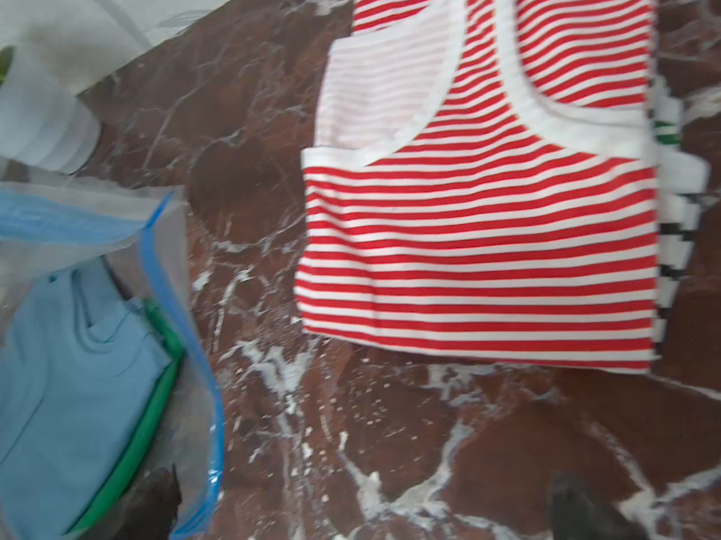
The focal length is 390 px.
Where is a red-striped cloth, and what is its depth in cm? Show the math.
Pixel: (482, 245)
Edges: (304, 151), (655, 172)
Apparent span = sqrt((655 - 304)^2 + (172 - 151)^2) = 352 px
Real span ≈ 19.5 cm
Depth = focal length * real span / apparent span = 390 * 19.5 / 352 = 21.6 cm
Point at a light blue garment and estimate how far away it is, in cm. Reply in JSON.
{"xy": [55, 405], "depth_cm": 36.3}
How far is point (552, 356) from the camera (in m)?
0.185
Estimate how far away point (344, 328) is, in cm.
24.2
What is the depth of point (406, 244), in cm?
23.2
